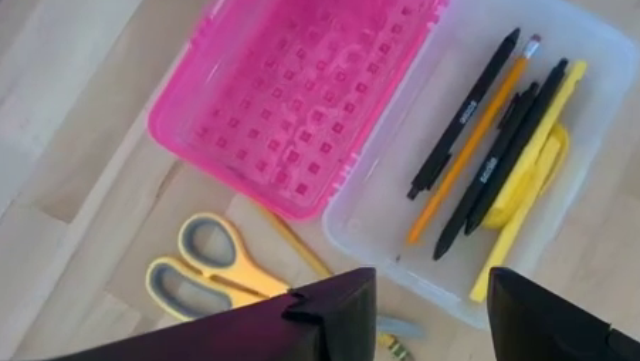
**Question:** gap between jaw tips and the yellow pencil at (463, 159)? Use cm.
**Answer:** 23cm

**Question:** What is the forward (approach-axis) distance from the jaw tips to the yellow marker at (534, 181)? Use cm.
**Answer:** 22cm

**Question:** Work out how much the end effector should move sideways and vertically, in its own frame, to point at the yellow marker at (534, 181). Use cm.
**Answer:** right by 10cm / down by 4cm

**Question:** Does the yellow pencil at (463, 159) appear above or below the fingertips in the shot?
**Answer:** above

